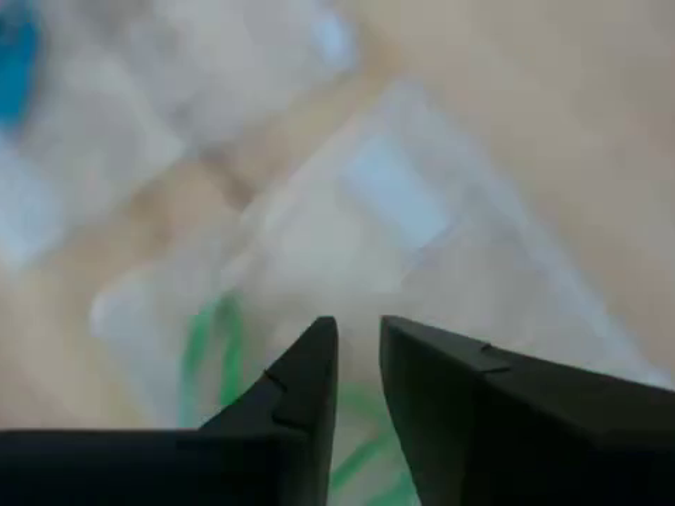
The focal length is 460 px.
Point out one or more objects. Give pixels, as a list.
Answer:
- green bands (206, 359)

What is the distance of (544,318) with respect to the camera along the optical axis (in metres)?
0.167

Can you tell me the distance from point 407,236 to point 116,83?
5.05 inches

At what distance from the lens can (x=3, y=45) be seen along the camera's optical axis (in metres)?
0.175

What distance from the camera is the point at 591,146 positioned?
0.174 meters

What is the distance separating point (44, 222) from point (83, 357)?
5.4 cm

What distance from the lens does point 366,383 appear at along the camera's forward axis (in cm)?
16.4

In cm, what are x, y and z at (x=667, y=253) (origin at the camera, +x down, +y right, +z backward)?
(0.0, 11.9, -16.9)

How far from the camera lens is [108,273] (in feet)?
0.548

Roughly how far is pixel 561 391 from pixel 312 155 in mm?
133

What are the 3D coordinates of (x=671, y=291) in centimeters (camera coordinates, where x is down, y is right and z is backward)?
(1.4, 11.9, -16.8)

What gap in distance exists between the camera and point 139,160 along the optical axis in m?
0.172

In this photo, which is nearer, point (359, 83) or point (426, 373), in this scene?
point (426, 373)

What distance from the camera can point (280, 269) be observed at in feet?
0.551

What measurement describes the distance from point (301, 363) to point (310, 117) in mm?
120

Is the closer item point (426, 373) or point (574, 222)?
point (426, 373)

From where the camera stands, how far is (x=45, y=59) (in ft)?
0.572

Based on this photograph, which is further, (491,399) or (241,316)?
(241,316)
